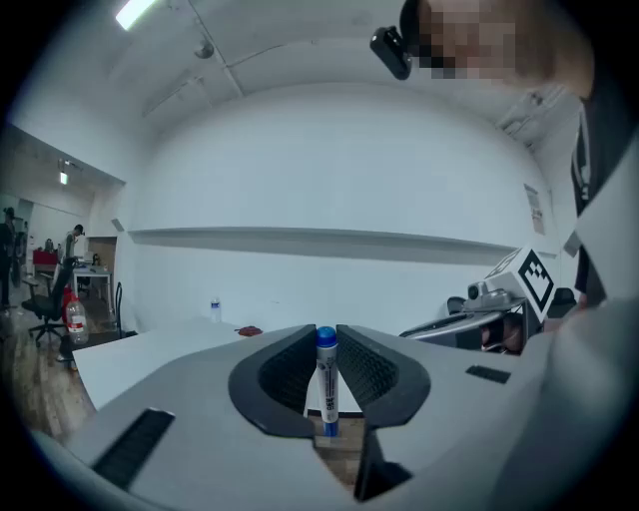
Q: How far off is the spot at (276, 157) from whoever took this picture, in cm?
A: About 81.1 centimetres.
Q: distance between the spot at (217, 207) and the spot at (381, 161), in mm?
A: Straight line: 1061 millimetres.
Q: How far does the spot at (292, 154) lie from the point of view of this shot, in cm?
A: Approximately 79.2 centimetres.
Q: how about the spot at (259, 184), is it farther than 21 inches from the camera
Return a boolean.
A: True
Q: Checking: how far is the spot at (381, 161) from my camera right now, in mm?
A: Roughly 714 millimetres from the viewpoint.
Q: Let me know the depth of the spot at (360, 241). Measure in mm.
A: It's 918 millimetres away.
